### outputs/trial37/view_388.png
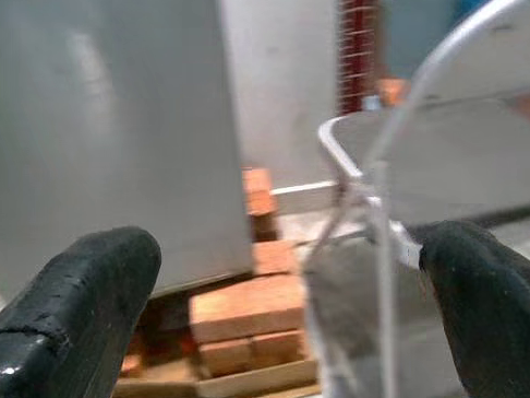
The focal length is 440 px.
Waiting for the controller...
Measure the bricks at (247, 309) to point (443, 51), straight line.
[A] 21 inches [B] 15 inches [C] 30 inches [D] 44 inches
[A] 21 inches
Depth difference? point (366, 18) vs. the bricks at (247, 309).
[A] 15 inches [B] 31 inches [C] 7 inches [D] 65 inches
[C] 7 inches
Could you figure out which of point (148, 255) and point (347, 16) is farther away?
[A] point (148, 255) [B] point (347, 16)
[B] point (347, 16)
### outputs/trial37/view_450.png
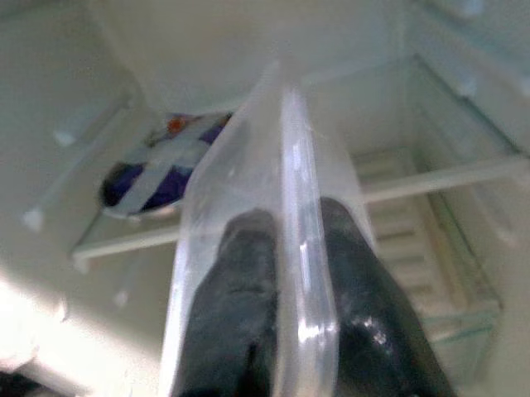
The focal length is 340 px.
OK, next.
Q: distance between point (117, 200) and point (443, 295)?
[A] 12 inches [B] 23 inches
[A] 12 inches
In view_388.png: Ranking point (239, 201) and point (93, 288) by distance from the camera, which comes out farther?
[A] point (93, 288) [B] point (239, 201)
[B] point (239, 201)
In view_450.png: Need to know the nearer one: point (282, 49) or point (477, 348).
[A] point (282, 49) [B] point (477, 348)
[B] point (477, 348)
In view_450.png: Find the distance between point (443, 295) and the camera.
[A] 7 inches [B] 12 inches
[B] 12 inches
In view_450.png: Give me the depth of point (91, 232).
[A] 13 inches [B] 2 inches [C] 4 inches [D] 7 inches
[A] 13 inches
